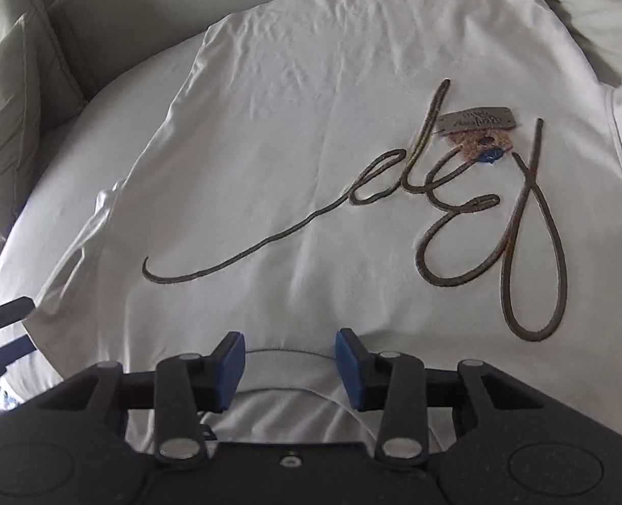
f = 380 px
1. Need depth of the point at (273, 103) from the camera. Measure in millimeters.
About 314 millimeters
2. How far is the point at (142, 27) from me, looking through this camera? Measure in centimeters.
About 56.6 centimeters
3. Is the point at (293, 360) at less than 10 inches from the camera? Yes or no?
Yes
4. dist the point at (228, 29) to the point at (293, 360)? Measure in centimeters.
About 47.1 centimeters
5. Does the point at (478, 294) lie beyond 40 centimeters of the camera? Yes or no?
No
